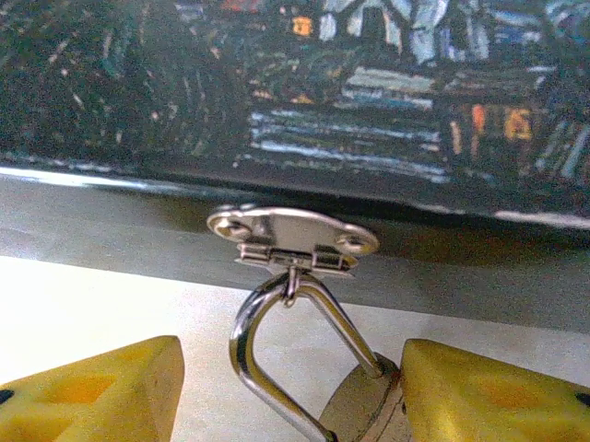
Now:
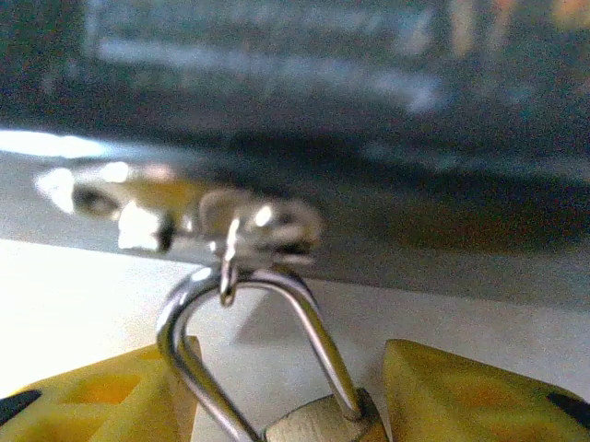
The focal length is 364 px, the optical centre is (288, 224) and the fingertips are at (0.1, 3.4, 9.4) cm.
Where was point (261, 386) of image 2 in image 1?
[306, 383]
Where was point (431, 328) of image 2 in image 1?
[447, 339]
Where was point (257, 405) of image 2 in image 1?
[307, 400]
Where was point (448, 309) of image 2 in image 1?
[461, 326]
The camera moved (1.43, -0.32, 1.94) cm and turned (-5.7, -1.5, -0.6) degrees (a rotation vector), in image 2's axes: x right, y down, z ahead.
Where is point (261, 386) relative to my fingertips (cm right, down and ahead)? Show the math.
Match in image 1: (306, 383)
Lens distortion: small
With the camera's turn undone = (306, 383) rotated by (5.7, 1.5, 0.6) degrees = (313, 342)
Shift in x = 313 - 261 = 52 px
Pixels from centre = 313 - 288 = 25 px
Depth = (focal length * move right - pixels from centre * move ahead) / shift = (364 * 1.43 - 25 * 1.94) / 52 = (520.52 - 48.5) / 52 = 472.02 / 52 = 9.1 cm
Right of the camera = (x - centre x) * depth / focal length = (261 - 288) * 9.1 / 364 = -0.7 cm
Down from the camera = (y - centre y) * depth / focal length = (386 - 224) * 9.1 / 364 = 4.0 cm
Offset = (right, down, depth) - fingertips = (-0.7, 4.0, 9.1) - (0.1, 3.4, 9.4) = (-0.8, 0.6, -0.3) cm
Between the fingers? yes
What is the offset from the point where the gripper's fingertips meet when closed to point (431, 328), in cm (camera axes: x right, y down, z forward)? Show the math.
Match in image 1: (447, 339)
Lens distortion: small
With the camera's turn undone = (447, 339) rotated by (5.7, 1.5, 0.6) degrees = (453, 303)
Shift in y = 303 - 328 = -25 px
Pixels from centre = 303 - 224 = 79 px
Depth = (focal length * move down - pixels from centre * move ahead) / shift = (364 * (-0.32) - 79 * 1.94) / (-25) = (-116.48 - 153.26) / (-25) = -269.74 / (-25) = 10.8 cm
Right of the camera = (x - centre x) * depth / focal length = (431 - 288) * 10.8 / 364 = 4.2 cm
Down from the camera = (y - centre y) * depth / focal length = (328 - 224) * 10.8 / 364 = 3.1 cm
Offset = (right, down, depth) - fingertips = (4.2, 3.1, 10.8) - (0.1, 3.4, 9.4) = (4.1, -0.3, 1.4) cm
Between the fingers? maybe
